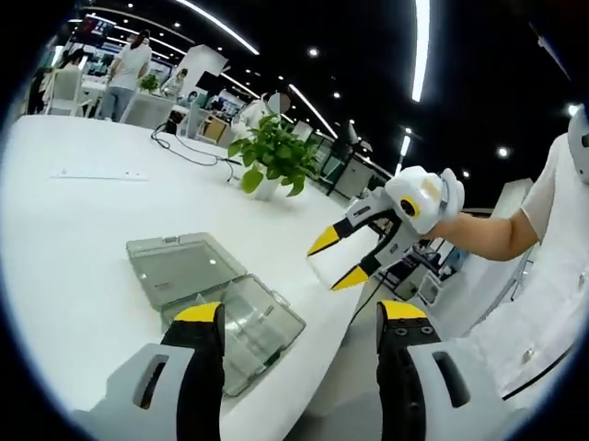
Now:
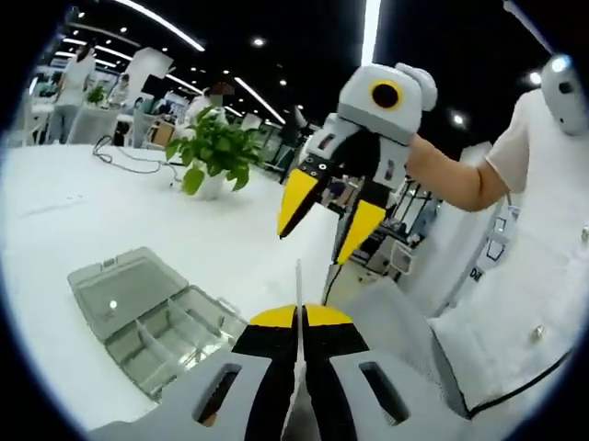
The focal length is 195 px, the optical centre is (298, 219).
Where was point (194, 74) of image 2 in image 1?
[248, 76]
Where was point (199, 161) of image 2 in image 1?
[259, 163]
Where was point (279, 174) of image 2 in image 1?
[327, 186]
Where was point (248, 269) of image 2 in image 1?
[294, 270]
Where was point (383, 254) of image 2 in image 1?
[412, 282]
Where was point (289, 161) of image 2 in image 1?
[337, 175]
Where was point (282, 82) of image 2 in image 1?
[336, 94]
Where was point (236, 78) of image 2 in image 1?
[291, 85]
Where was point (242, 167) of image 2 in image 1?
[300, 176]
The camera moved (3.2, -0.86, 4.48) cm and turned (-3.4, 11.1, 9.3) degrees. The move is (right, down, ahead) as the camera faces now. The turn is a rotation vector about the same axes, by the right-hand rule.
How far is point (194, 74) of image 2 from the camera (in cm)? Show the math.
In image 1: (248, 76)
Lens distortion: too large to triangulate
Depth ≈ 363.0 cm
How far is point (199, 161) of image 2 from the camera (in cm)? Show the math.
In image 1: (259, 163)
Lens distortion: too large to triangulate
Depth ≈ 55.5 cm
